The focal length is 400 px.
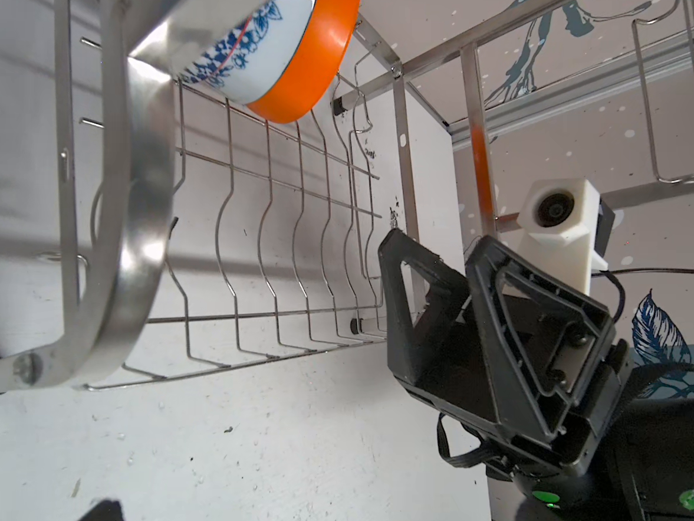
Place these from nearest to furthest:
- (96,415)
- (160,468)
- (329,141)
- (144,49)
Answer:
(144,49) → (96,415) → (160,468) → (329,141)

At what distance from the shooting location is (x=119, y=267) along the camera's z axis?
0.277ft

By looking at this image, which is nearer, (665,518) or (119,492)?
(119,492)

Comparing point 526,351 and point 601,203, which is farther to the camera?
point 601,203

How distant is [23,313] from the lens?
0.179 m

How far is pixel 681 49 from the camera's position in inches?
26.59

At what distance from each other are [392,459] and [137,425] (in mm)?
314

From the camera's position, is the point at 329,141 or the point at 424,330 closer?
the point at 424,330

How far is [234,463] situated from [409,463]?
0.918 ft

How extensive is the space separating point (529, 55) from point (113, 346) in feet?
2.519

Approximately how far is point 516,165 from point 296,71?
2.351ft

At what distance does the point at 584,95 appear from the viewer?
75.6cm

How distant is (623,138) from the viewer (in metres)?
0.723

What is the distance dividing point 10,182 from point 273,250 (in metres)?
0.181

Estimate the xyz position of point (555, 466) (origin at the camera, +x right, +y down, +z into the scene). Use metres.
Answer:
(0.092, 0.086, 0.178)

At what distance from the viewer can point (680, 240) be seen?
662 mm

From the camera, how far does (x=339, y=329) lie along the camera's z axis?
39.8 cm

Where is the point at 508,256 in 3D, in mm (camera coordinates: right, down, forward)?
(64, -1, 164)

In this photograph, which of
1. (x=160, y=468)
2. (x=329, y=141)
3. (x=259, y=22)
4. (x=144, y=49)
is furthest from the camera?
(x=329, y=141)

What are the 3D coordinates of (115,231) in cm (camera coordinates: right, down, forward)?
(-5.1, -0.6, 8.4)

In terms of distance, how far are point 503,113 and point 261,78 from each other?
0.728 m

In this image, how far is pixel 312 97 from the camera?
0.219 m

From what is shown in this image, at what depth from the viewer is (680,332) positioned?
647 mm
